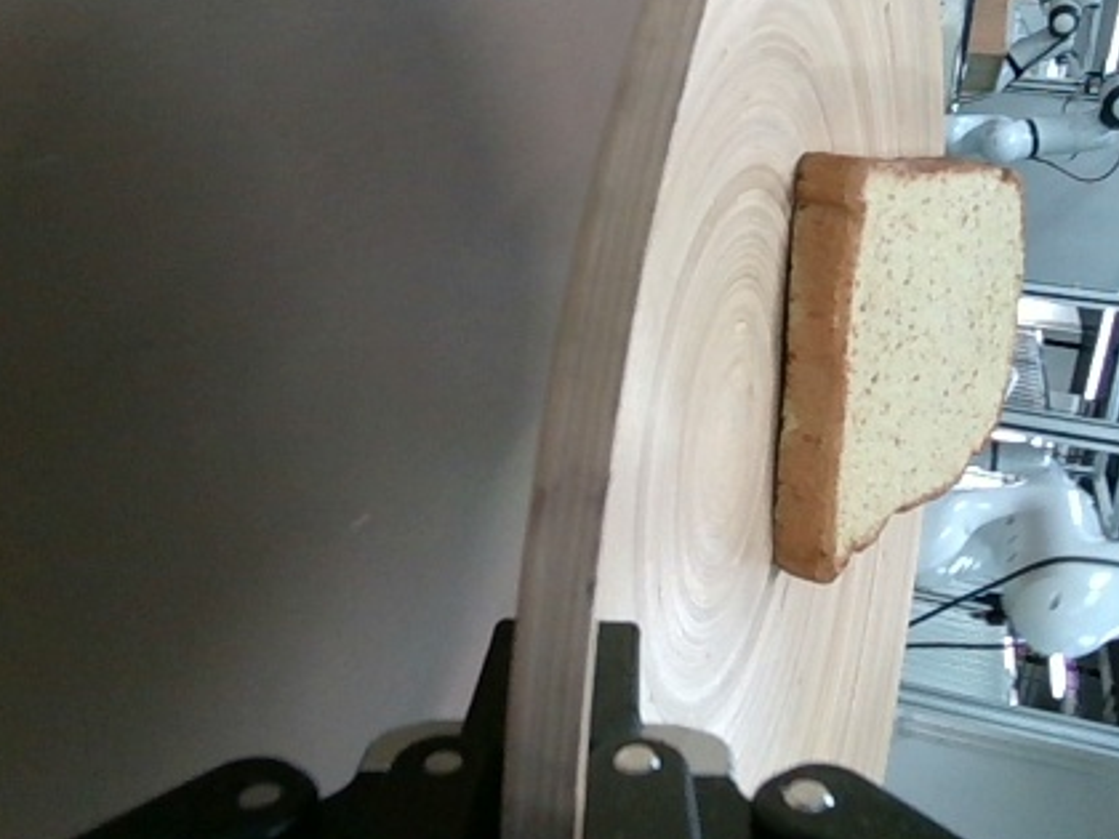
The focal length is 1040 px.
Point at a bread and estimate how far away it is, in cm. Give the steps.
Position in the image: (901, 347)
Opposite edges: (888, 523), (912, 158)
Apparent size = √((912 - 888)² + (523 - 158)²) = 366 px
True size ≈ 9.3 cm
Depth = focal length · true size / apparent size = 1040 · 9.3 / 366 = 26.4 cm
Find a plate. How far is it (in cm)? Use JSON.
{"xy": [699, 254], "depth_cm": 19.2}
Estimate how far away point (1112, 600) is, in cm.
114.8
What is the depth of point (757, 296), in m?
0.222
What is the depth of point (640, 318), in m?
0.116
